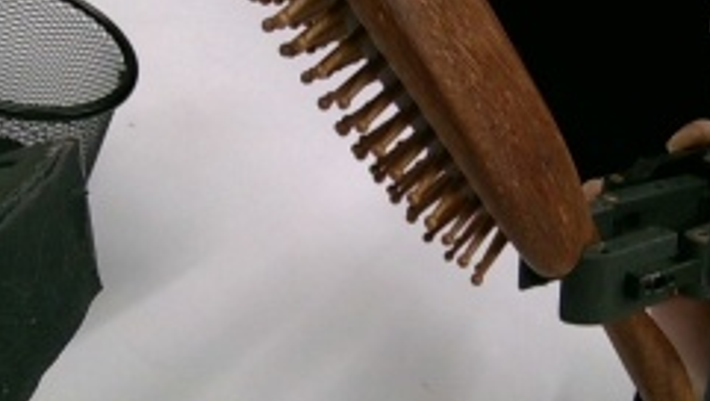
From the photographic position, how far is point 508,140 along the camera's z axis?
0.14 meters

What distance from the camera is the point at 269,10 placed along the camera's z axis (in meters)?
0.58

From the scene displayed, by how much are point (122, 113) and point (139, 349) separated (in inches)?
6.36

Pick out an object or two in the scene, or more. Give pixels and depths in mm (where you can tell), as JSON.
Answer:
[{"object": "black mesh cup", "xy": [10, 81]}, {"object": "brush", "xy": [428, 30], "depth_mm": 131}]

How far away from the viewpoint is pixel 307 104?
503 millimetres

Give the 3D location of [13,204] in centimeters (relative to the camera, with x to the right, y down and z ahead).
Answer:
(-4.0, 0.0, 7.5)

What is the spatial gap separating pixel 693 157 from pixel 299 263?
216mm

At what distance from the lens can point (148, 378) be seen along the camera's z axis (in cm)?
28.5

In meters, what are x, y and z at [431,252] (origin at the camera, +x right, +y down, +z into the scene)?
(0.054, 0.035, 0.452)

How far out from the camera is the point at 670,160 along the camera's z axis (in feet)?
0.84

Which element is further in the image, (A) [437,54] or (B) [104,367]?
(B) [104,367]

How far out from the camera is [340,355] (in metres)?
0.35

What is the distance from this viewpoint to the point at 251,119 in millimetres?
454

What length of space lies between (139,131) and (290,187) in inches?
3.95

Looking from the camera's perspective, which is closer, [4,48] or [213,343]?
[4,48]

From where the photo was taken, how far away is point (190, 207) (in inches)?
14.39

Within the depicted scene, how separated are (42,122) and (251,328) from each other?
5.92 inches

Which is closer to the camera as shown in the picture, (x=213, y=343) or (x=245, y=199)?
(x=213, y=343)
